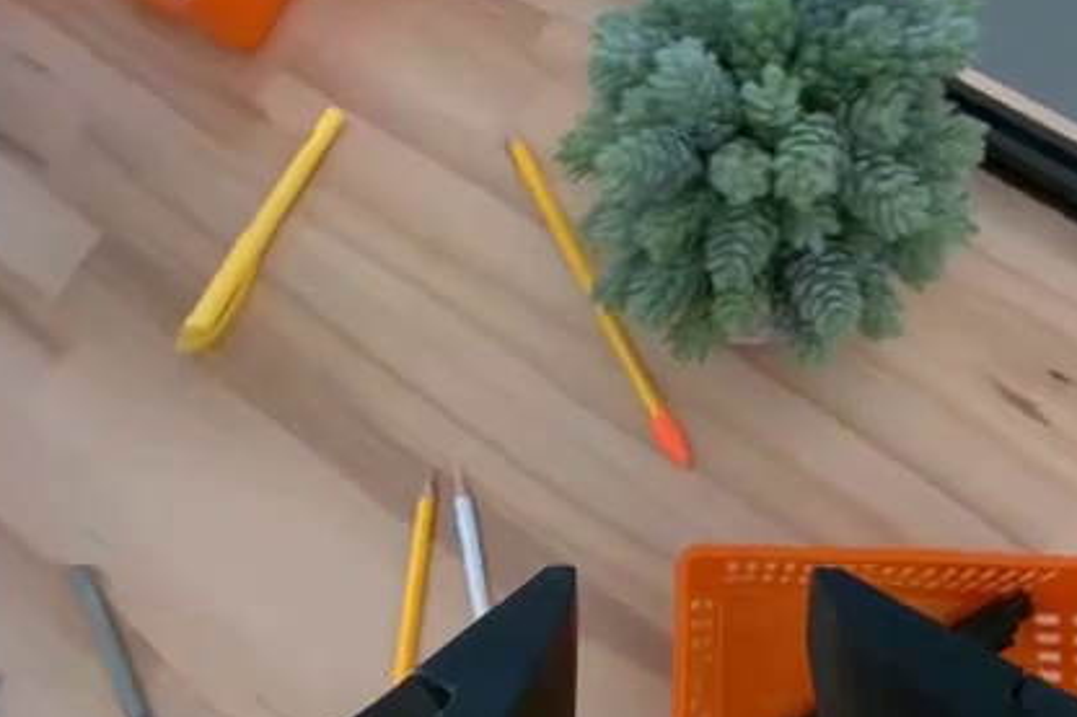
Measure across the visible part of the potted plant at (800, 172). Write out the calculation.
Real span ~ 13.7 cm
Opposite edges: (568, 172), (969, 172)
Span in pixels = 969 - 568 = 401 px
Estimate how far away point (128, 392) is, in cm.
39.6
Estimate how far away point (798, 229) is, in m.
0.26
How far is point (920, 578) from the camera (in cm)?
31.8
